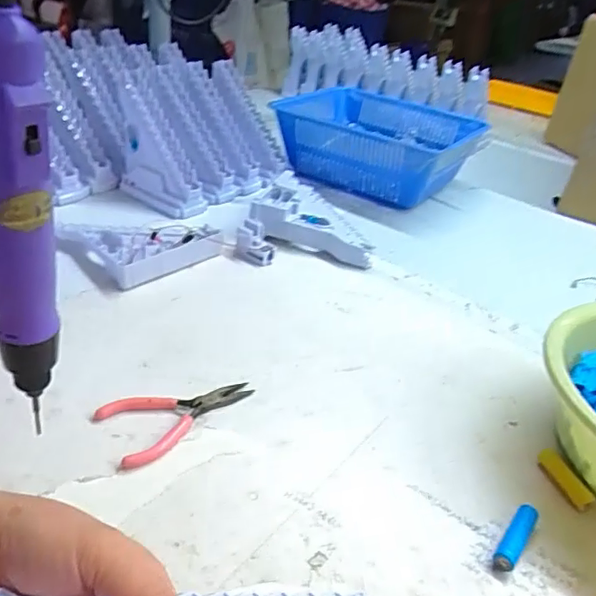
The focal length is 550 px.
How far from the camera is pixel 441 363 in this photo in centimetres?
51.3

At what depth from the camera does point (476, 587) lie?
1.107 feet

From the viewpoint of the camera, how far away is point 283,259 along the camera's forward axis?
0.660 metres

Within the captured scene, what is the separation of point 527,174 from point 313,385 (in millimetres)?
858

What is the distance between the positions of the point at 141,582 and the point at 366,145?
687 mm

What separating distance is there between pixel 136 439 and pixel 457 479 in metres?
0.239

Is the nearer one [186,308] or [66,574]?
[66,574]

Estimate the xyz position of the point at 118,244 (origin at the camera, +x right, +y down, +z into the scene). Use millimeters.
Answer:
(-195, -58, 596)

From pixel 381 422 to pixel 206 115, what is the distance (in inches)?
20.88

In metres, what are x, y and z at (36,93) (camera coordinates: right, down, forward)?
(-0.108, -0.084, 0.225)

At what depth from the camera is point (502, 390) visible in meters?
0.495

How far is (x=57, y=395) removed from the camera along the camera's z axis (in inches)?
16.89

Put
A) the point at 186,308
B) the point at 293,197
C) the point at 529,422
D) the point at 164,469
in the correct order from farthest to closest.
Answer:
1. the point at 293,197
2. the point at 186,308
3. the point at 529,422
4. the point at 164,469

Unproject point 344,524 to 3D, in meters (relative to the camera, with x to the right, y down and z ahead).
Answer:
(0.031, 0.151, 0.364)

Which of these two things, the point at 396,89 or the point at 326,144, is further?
the point at 396,89

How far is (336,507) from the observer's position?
14.74 inches

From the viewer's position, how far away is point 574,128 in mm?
1150

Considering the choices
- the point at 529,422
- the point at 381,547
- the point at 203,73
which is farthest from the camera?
the point at 203,73

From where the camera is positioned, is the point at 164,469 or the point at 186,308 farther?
the point at 186,308

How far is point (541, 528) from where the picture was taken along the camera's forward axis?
0.378 metres

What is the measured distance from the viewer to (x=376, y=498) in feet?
1.261

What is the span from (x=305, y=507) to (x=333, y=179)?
576mm

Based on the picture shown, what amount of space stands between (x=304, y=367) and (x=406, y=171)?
410 mm
